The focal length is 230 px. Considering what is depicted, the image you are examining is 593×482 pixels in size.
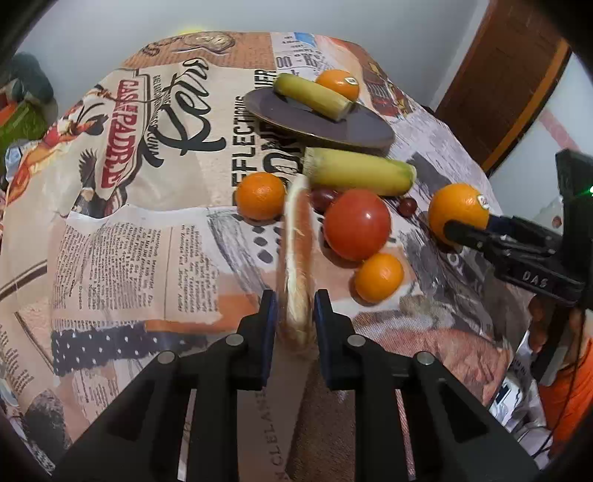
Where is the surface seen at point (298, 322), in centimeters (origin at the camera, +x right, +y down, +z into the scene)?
(0.1, 4.4, 11.4)

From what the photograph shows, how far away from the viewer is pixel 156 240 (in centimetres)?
14.3

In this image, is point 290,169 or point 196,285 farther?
point 290,169

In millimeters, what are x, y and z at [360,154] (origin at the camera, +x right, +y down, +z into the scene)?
(56, -75, 187)

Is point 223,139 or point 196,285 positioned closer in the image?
point 196,285

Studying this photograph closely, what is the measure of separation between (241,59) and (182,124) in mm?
254

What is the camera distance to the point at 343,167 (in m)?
0.178

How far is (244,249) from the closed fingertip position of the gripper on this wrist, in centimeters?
5.1

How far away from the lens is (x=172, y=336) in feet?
0.354

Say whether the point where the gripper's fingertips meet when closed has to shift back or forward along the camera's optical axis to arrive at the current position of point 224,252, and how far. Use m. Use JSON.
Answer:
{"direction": "forward", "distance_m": 0.019}

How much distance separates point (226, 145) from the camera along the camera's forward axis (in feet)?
0.670

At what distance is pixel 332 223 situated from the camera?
0.481 feet

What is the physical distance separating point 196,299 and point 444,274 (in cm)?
19.9

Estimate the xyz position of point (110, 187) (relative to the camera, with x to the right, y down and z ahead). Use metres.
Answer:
(-0.177, -0.049, 0.159)

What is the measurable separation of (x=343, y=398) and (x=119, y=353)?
14.1cm

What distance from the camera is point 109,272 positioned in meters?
0.116

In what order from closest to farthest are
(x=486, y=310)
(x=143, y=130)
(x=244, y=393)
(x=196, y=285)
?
1. (x=244, y=393)
2. (x=196, y=285)
3. (x=486, y=310)
4. (x=143, y=130)

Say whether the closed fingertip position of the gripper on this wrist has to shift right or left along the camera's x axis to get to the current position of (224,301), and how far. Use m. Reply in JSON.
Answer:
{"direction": "left", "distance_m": 0.044}

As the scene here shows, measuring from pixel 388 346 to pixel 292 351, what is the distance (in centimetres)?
6.2

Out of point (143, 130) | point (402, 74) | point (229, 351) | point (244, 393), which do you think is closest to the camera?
point (229, 351)

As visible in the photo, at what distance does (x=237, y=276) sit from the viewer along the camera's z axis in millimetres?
141

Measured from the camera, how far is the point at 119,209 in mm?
148

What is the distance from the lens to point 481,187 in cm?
27.9

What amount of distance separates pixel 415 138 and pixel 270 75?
0.889ft

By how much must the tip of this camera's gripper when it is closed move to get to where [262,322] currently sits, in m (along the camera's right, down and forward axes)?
(-0.014, 0.000, -0.041)

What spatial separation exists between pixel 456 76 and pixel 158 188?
2.338 metres
